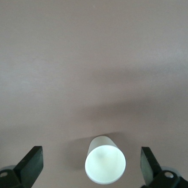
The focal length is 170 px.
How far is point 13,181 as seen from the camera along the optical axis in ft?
0.33

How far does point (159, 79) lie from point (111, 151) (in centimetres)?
20.2

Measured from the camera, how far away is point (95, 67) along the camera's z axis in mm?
379

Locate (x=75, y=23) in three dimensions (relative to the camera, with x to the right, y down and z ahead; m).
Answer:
(-0.040, -0.156, 0.367)

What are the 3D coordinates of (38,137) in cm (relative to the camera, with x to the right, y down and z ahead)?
(-12.5, 9.9, 38.5)

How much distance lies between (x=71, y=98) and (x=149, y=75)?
0.19 m

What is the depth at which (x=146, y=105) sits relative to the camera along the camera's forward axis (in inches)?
15.61

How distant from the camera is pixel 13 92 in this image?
0.37 metres

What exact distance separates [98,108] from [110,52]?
0.431 feet

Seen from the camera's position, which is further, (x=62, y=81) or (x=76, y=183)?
(x=76, y=183)

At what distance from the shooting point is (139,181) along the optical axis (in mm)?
414

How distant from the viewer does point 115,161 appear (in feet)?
1.09

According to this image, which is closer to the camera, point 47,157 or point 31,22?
point 31,22

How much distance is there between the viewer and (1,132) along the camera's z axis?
1.240 feet

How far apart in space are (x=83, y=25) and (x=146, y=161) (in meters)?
0.32

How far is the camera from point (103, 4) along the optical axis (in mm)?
367

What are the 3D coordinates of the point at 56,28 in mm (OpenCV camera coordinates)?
(-81, -144, 365)

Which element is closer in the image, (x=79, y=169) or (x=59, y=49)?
(x=59, y=49)

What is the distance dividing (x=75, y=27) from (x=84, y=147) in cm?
27.7

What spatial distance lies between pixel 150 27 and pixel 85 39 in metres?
0.15

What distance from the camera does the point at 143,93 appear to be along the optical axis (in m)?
0.39
